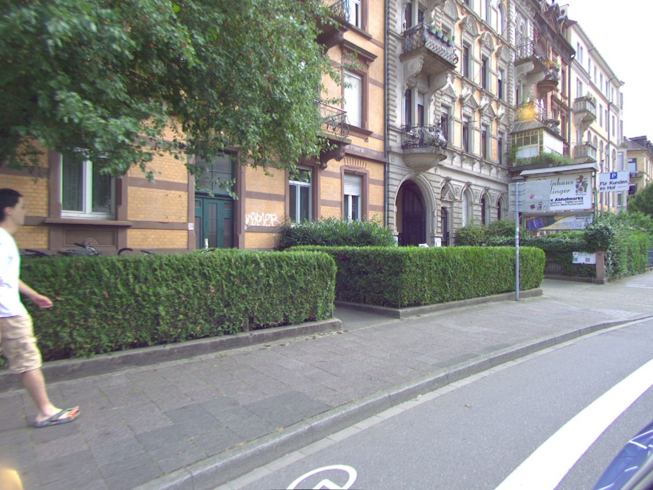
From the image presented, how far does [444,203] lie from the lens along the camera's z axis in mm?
19472

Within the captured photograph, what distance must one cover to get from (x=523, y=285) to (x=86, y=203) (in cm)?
1095

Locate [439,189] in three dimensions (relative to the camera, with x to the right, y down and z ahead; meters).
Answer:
(5.20, -2.47, 18.71)

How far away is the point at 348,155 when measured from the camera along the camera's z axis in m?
14.5

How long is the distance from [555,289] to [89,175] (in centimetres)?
1387

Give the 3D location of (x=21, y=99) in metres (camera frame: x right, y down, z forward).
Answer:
(-2.36, -1.08, 3.06)

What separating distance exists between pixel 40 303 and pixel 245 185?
828cm

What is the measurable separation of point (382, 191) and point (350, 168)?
2.03m

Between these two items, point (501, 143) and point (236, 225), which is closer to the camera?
point (236, 225)

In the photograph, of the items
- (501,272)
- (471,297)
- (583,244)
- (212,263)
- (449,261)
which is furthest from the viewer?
(583,244)

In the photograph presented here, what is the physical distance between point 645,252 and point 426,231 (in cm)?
1293

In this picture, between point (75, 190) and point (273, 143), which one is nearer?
point (273, 143)

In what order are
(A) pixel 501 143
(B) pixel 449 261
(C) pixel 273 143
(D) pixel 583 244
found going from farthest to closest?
(A) pixel 501 143, (D) pixel 583 244, (B) pixel 449 261, (C) pixel 273 143

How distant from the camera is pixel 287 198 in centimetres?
1474

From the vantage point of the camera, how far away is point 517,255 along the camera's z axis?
1053 cm

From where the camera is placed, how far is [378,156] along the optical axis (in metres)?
15.5

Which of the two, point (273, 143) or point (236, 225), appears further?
point (236, 225)

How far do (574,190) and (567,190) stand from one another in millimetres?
259

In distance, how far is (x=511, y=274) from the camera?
10477 mm

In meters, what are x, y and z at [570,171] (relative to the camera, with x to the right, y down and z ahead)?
(10.15, -2.95, 17.07)

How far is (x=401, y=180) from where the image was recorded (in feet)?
54.5

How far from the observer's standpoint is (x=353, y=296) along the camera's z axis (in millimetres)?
8585

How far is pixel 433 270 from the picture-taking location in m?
8.10
